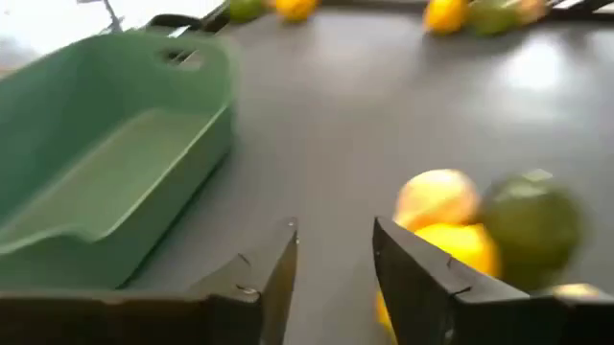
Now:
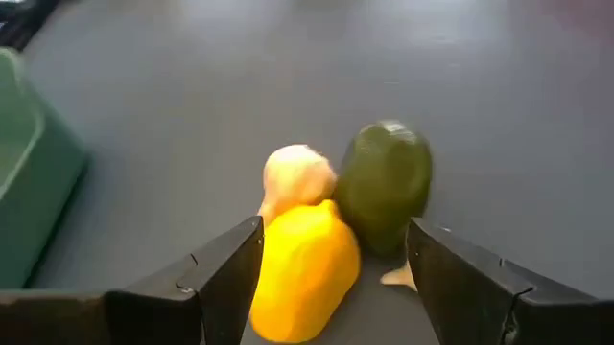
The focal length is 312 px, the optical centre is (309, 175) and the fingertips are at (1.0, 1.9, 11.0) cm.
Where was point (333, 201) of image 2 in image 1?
[483, 226]
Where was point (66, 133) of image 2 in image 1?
[233, 116]
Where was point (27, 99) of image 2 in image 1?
[225, 84]
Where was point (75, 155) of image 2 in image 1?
[230, 137]
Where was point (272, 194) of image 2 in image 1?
[415, 207]
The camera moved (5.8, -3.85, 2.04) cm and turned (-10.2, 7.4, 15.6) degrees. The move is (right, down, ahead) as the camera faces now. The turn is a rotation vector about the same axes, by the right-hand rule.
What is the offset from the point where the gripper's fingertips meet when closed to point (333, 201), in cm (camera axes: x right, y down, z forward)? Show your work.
In image 1: (483, 226)
Lens distortion: small
Without the rotation = (483, 226) rotated by (10.2, -7.4, -15.6) degrees = (433, 129)
Shift in x = 433 - 333 = 100 px
Pixels from centre = 433 - 309 = 124 px
Depth = (focal length * move right - pixels from centre * move ahead) / shift = (312 * 5.8 - 124 * 2.04) / 100 = (1809.6 - 252.96) / 100 = 1556.64 / 100 = 15.6 cm
Right of the camera = (x - centre x) * depth / focal length = (333 - 309) * 15.6 / 312 = 1.2 cm
Down from the camera = (y - centre y) * depth / focal length = (201 - 175) * 15.6 / 312 = 1.3 cm
From the fingertips = (right, down, depth) - fingertips = (1.2, 1.3, 15.6) - (1.0, 1.9, 11.0) = (0.2, -0.6, 4.6) cm
Between the fingers? no
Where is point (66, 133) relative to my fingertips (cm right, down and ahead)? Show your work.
In image 1: (233, 116)
Lens distortion: small
Without the rotation = (233, 116) rotated by (10.2, -7.4, -15.6) degrees = (162, 83)
Shift in x = 162 - 66 = 96 px
Pixels from centre = 162 - 309 = -147 px
Depth = (focal length * move right - pixels from centre * move ahead) / shift = (312 * 5.8 - (-147) * 2.04) / 96 = (1809.6 - (-299.88)) / 96 = 2109.48 / 96 = 22.0 cm
Right of the camera: about -17.4 cm
Down from the camera: about -3.0 cm
From the fingertips = (right, down, depth) - fingertips = (-17.4, -3.0, 22.0) - (1.0, 1.9, 11.0) = (-18.4, -4.9, 11.0) cm
Between the fingers? no
